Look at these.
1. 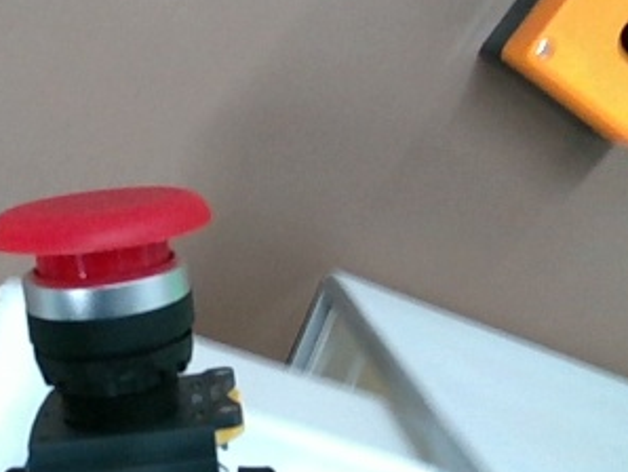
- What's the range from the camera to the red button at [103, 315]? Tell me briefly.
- It's 140 millimeters away.
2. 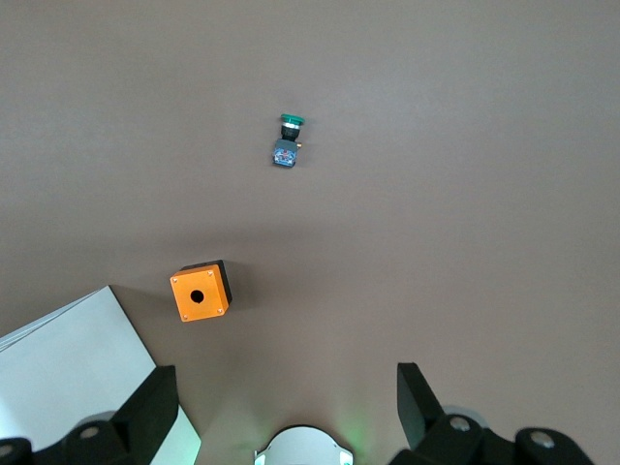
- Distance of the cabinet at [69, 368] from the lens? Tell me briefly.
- That's 500 millimeters.
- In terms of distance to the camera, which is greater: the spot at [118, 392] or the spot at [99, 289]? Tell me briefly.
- The spot at [99, 289] is further away.
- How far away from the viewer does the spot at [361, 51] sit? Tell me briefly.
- 579 millimeters from the camera.
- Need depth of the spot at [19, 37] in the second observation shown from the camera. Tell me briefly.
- Roughly 583 millimeters from the viewpoint.
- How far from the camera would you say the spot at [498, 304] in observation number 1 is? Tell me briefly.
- It's roughly 477 millimeters from the lens.
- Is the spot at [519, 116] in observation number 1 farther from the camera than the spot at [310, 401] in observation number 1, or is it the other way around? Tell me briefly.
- The spot at [519, 116] in observation number 1 is further away.
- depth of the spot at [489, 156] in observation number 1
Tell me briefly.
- Approximately 454 millimeters.
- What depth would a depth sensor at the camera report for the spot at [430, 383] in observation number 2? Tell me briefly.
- Estimated at 699 millimeters.
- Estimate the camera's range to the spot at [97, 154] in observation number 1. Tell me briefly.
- It's about 422 millimeters away.
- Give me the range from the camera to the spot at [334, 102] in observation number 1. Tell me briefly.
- About 434 millimeters.
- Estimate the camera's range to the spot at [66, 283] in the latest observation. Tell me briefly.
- I'd estimate 667 millimeters.
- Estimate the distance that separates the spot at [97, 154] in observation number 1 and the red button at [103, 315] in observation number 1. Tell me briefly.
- Best guess: 299 millimeters.
